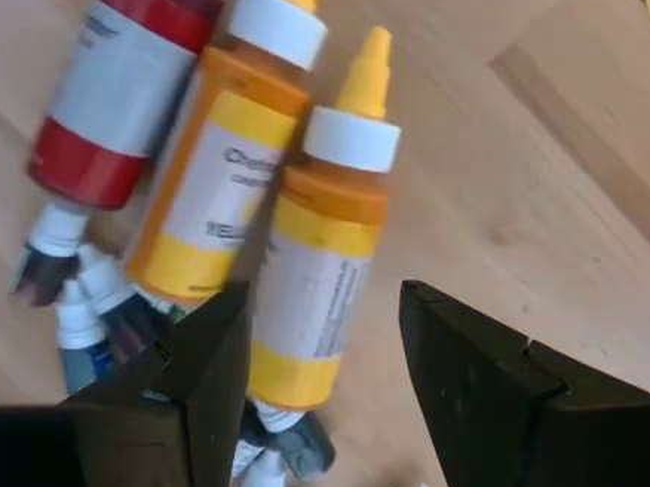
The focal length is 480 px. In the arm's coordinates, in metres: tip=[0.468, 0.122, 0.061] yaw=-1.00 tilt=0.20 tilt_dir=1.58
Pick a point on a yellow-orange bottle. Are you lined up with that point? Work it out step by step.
Yellow-orange bottle: at (333, 195)
Going straight down, the gripper lands at: (345, 258)
Gap right in the picture: about -0.004 m
Gap up in the picture: about 0.019 m
Picture right, in the arm's axes = (cos(yaw), sin(yaw)) = (cos(-1.00), sin(-1.00)) = (0.540, -0.841)
Picture up, in the arm's axes = (-sin(yaw), cos(yaw)) = (0.841, 0.540)
Move = gap right * picture right + gap up * picture up = -0.004 * (0.540, -0.841) + 0.019 * (0.841, 0.540) = (0.014, 0.014) m
Goal = tip + move = (0.468, 0.122) + (0.014, 0.014) = (0.482, 0.136) m
Length of the move = sqrt(0.014^2 + 0.014^2) = 0.01980 m
Lined up (within 0.02 m)? 0.01980 < 0.02, so yes
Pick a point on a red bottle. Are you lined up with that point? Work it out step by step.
Red bottle: at (159, 3)
Going straight down, the gripper lands at: (345, 258)
Gap right in the picture: about -0.053 m
Gap up in the picture: about 0.071 m
Picture right, in the arm's axes = (cos(yaw), sin(yaw)) = (cos(-1.00), sin(-1.00)) = (0.540, -0.841)
Picture up, in the arm's axes = (-sin(yaw), cos(yaw)) = (0.841, 0.540)
Move = gap right * picture right + gap up * picture up = -0.053 * (0.540, -0.841) + 0.071 * (0.841, 0.540) = (0.031, 0.083) m
Goal = tip + move = (0.468, 0.122) + (0.031, 0.083) = (0.499, 0.205) m
Length of the move = sqrt(0.031^2 + 0.083^2) = 0.089 m
Lined up (within 0.02 m)? 0.089 >= 0.02, so no
